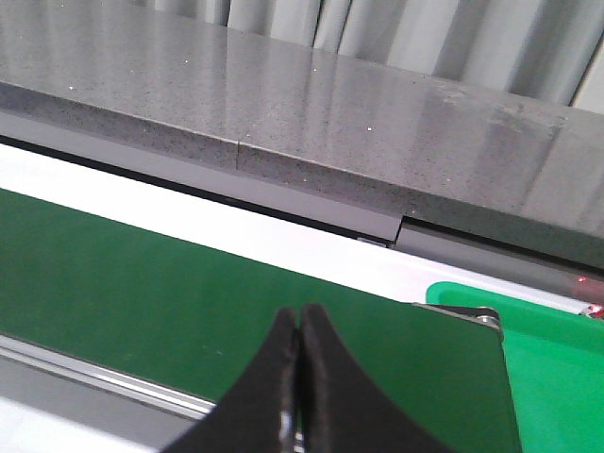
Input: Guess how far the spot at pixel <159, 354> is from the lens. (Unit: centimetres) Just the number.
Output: 31.1
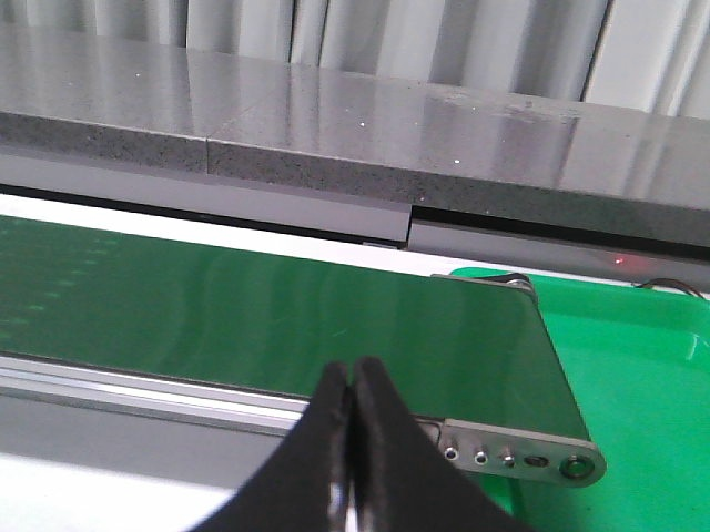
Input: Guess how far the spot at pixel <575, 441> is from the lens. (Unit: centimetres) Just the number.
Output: 26.1
